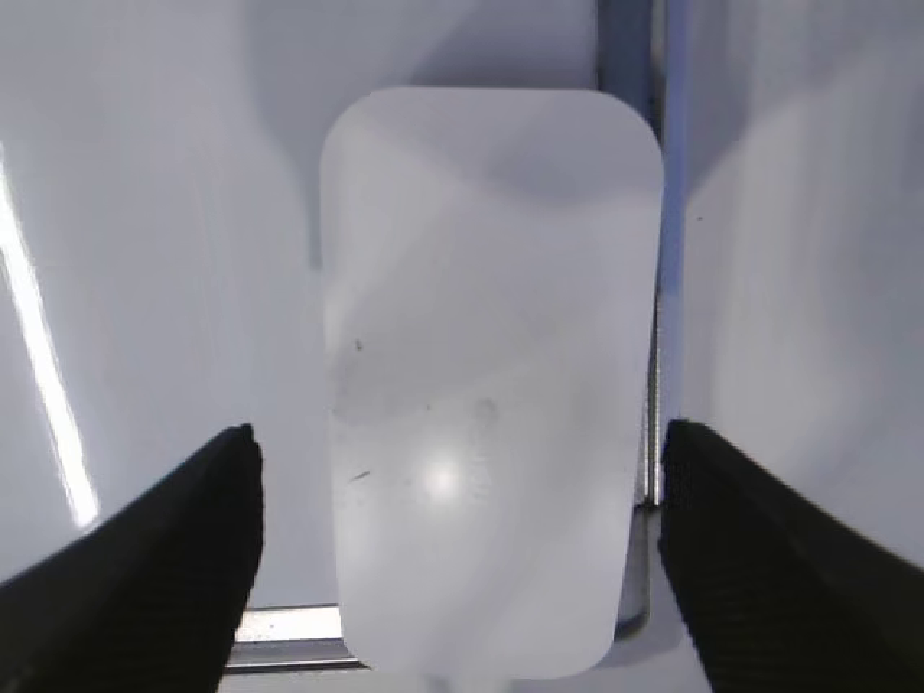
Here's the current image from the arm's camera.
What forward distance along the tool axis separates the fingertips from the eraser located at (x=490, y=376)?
Approx. 2.7 centimetres
